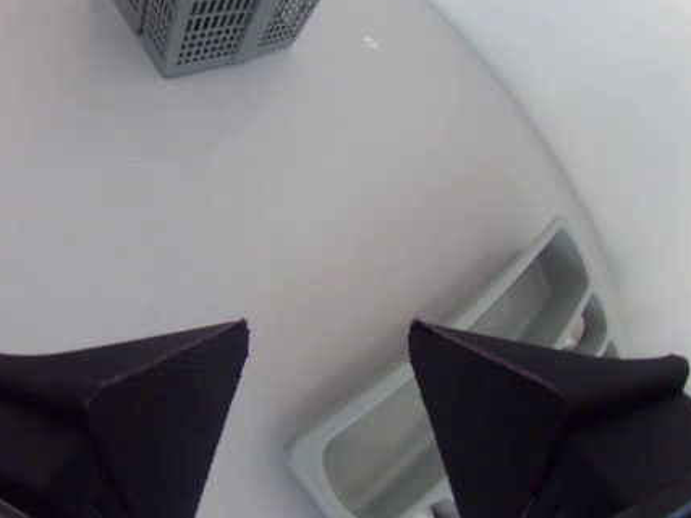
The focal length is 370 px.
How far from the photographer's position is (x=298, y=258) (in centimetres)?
24.5

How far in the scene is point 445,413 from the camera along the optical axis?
88 millimetres

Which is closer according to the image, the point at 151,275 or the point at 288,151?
the point at 151,275

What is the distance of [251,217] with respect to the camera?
0.24 m

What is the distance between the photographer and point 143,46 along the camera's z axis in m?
0.23

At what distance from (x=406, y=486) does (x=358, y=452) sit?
0.136 feet

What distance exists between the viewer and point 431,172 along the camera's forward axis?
1.136 feet

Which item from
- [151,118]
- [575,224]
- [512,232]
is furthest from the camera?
[575,224]

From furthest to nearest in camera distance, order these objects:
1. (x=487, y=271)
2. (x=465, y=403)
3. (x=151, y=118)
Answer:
(x=487, y=271) → (x=151, y=118) → (x=465, y=403)

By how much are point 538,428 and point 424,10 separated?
64.6 centimetres

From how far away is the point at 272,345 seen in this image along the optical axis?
8.53 inches

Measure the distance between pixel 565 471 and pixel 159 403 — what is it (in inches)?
2.83

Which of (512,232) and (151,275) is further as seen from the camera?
(512,232)

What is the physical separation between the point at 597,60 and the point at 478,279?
437mm

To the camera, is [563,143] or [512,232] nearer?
[512,232]

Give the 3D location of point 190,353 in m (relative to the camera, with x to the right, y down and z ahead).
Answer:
(-0.035, 0.022, 0.076)

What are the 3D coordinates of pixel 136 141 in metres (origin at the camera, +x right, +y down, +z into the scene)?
(-0.141, -0.077, 0.211)

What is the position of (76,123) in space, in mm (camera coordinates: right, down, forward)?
(-184, -89, 190)

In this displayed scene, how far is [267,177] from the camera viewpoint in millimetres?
253

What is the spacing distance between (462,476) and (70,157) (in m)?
0.26

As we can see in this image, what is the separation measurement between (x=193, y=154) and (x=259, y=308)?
0.374ft

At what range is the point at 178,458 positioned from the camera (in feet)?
0.22

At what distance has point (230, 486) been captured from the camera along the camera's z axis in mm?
175
